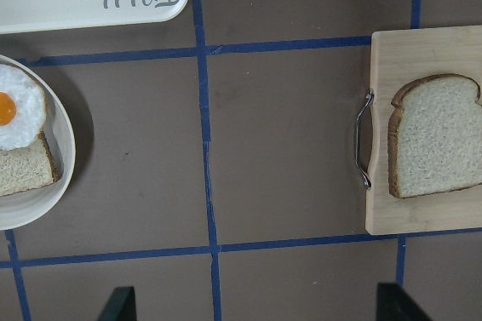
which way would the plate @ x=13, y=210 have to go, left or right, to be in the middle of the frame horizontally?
right
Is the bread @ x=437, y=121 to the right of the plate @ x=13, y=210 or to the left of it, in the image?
right
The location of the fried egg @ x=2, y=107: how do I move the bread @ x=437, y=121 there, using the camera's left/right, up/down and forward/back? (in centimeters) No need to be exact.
46 left, 1 up, 3 back
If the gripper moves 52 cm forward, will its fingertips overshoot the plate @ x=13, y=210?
yes
